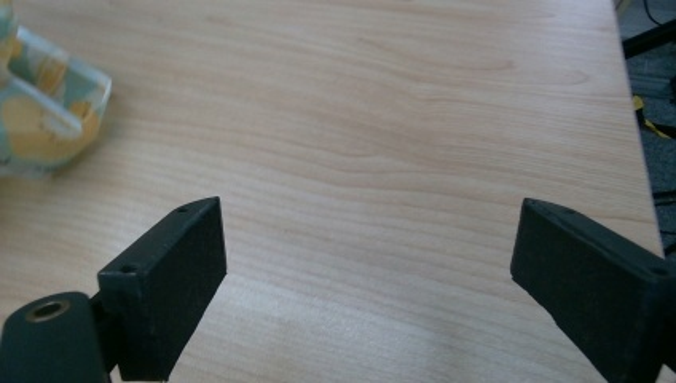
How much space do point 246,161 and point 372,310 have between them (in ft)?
0.318

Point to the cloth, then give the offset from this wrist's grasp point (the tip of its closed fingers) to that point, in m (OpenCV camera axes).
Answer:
(39,112), offset (-0.155, -0.045, 0.056)

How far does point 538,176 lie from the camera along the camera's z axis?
16.7cm

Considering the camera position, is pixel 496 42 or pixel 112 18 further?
pixel 112 18

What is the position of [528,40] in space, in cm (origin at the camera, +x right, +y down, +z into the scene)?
(12.4, -9.7, 22.3)

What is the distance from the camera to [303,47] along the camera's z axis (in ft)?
0.755

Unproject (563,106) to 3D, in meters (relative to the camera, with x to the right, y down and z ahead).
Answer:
(0.125, -0.047, 0.191)

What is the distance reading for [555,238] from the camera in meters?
0.080

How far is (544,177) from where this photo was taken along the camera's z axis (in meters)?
0.166

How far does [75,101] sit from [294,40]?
135 millimetres

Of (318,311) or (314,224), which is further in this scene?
(314,224)

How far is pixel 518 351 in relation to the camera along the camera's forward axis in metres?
0.126

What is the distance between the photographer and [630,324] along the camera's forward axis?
0.203 feet

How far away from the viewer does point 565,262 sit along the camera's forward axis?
0.077 meters

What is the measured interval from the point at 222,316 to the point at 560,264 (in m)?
0.118

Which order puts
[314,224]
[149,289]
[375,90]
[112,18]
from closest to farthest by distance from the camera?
1. [149,289]
2. [314,224]
3. [375,90]
4. [112,18]

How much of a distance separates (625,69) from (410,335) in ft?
0.681

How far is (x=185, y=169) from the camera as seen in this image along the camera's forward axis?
7.03 inches
